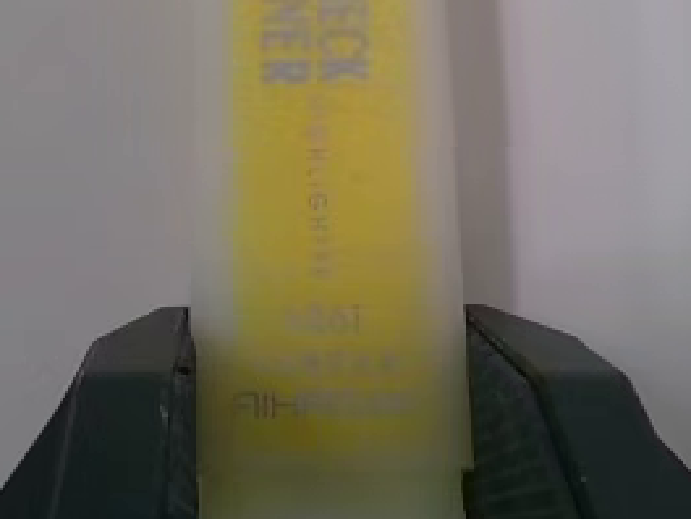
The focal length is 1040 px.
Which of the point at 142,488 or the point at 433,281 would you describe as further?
the point at 433,281

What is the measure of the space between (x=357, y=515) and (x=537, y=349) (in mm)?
19

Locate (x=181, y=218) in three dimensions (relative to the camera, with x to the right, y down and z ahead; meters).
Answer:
(-0.016, -0.004, 0.102)

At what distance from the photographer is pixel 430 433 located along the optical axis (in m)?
0.085

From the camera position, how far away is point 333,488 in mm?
84

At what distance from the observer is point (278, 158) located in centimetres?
8.8

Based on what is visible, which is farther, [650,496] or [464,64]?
[464,64]

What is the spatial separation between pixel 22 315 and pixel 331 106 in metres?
0.037

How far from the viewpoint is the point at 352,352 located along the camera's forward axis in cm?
8.5

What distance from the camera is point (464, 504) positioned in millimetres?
85

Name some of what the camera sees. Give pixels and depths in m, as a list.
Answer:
- highlighter [325, 93]: 0.089 m

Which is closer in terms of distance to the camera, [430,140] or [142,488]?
[142,488]

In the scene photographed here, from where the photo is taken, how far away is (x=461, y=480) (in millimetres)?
85

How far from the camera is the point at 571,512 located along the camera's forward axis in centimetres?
6.7

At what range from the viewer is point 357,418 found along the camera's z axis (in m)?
0.085

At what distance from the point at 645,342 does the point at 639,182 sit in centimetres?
1.7

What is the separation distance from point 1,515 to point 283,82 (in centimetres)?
4.4

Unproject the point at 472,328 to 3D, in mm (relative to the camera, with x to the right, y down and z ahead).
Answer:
(10, 6, 88)
